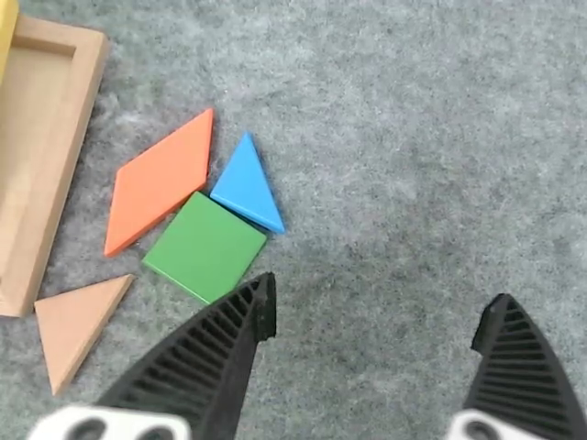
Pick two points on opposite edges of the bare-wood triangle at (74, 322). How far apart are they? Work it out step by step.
True span: about 2.6 cm
Edge pixels: (37, 300), (97, 337)
Span in pixels = sqrt((97 - 37)^2 + (337 - 300)^2) = 70 px
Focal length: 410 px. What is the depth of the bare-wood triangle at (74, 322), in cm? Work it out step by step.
Distance from the camera = focal length * true span / span in pixels = 410 * 2.6 / 70 = 15.2 cm
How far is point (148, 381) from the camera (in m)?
0.082
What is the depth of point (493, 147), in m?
0.205
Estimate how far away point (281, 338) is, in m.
0.170
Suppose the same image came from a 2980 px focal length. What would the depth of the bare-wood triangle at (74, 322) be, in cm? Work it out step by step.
Distance from the camera = focal length * true span / span in pixels = 2980 * 2.6 / 70 = 110.7 cm
